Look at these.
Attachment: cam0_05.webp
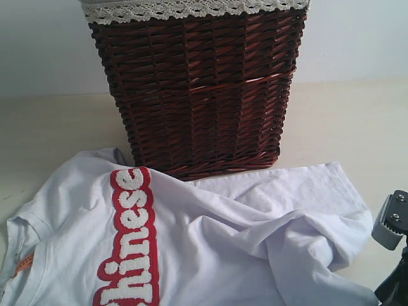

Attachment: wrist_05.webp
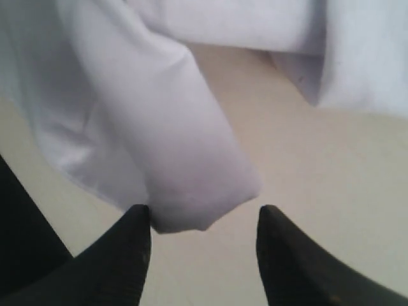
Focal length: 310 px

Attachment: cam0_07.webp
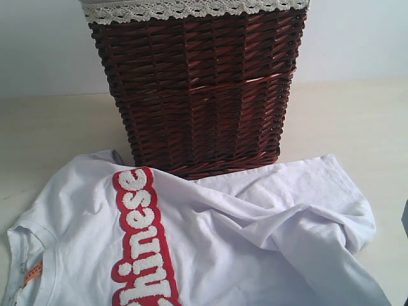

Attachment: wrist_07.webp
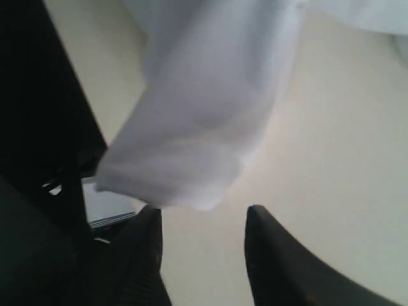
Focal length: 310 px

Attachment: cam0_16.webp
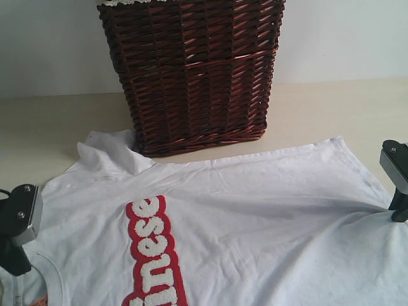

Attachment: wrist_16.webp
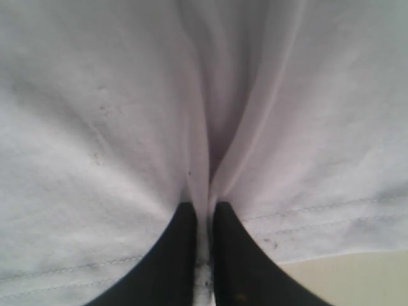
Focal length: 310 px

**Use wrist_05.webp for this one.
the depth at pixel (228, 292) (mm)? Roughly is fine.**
I'd estimate 168 millimeters.

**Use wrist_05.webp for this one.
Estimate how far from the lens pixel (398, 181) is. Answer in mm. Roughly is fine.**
Pixel (398, 181) sits about 141 millimeters away.

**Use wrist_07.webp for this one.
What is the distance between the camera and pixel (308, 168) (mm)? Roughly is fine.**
The camera is 177 millimeters from pixel (308, 168).

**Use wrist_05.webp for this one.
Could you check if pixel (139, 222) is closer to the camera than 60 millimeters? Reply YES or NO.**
NO

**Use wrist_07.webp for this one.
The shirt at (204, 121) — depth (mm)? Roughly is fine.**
Approximately 177 millimeters.

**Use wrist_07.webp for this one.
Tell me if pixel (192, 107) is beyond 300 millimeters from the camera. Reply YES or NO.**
NO

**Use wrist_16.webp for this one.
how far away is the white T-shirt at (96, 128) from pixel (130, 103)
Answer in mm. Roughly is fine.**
They're about 16 millimeters apart.

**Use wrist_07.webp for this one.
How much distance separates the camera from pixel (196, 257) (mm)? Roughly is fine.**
That's 199 millimeters.

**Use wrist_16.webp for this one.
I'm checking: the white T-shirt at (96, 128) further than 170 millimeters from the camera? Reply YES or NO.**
NO

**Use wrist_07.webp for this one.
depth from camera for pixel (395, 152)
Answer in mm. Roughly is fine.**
163 millimeters from the camera.

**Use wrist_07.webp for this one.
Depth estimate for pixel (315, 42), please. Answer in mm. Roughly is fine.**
It's about 177 millimeters away.

